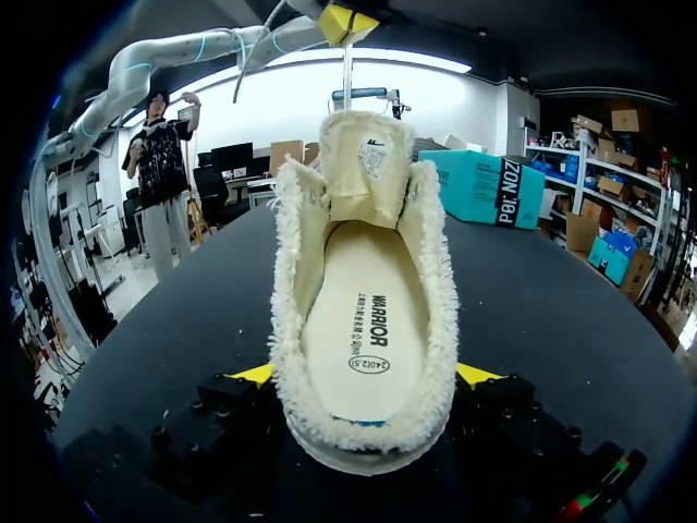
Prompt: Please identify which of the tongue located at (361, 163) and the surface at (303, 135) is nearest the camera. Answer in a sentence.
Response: Between the tongue located at (361, 163) and the surface at (303, 135), the one more in the foreground is the tongue located at (361, 163).

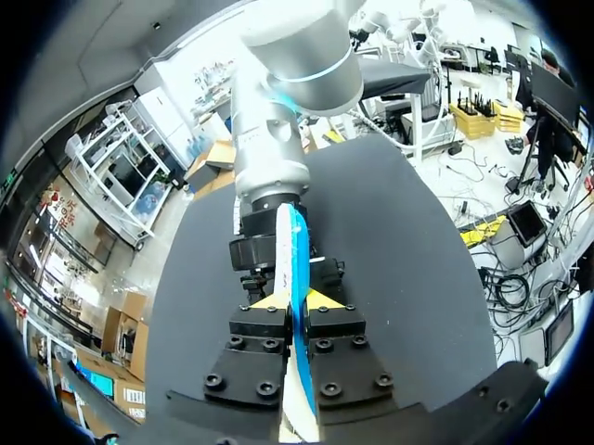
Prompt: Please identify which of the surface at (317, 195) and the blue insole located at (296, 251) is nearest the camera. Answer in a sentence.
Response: Between the surface at (317, 195) and the blue insole located at (296, 251), the one more in the foreground is the blue insole located at (296, 251).

